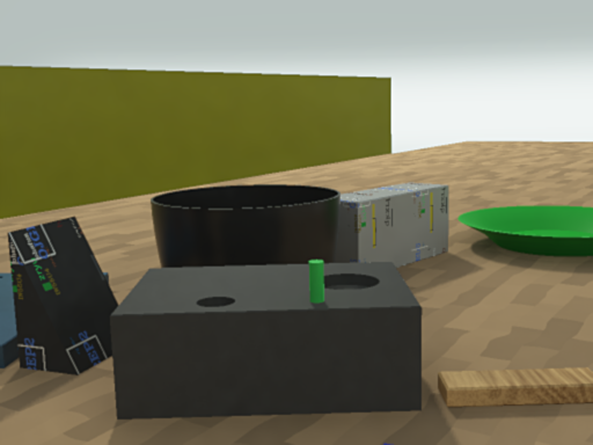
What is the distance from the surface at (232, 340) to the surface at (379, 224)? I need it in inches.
9.3

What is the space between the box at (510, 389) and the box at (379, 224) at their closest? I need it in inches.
7.3

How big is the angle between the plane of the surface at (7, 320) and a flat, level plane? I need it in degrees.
0

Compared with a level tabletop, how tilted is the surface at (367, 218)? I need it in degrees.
90

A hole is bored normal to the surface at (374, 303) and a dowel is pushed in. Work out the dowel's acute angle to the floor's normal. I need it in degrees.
2

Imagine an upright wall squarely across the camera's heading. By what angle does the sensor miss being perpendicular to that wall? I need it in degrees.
81

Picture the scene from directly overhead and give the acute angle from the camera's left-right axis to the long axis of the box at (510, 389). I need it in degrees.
1

